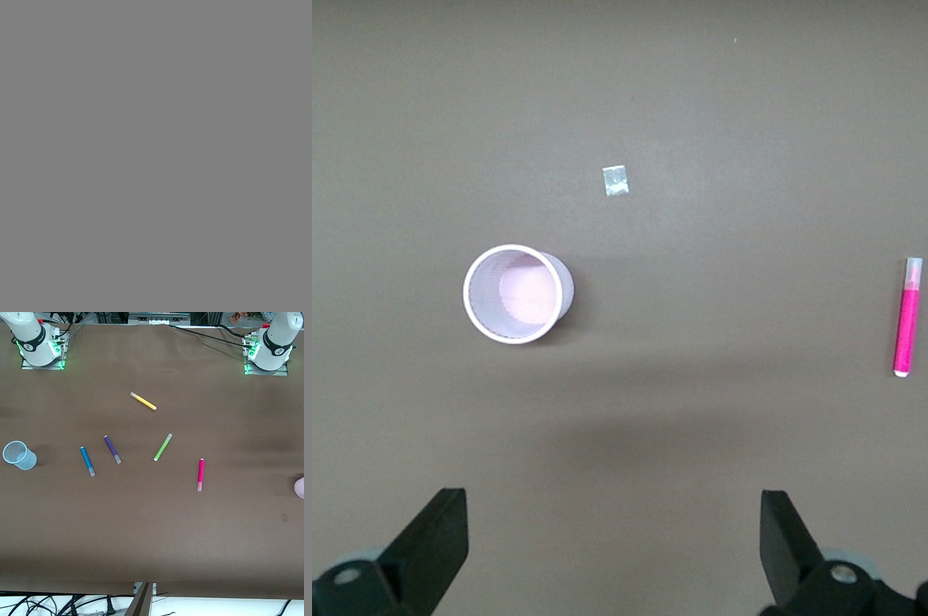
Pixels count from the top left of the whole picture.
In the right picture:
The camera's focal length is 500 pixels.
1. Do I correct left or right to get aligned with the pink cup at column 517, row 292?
The answer is left.
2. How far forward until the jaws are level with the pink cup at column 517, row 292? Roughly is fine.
Around 36 centimeters to go.
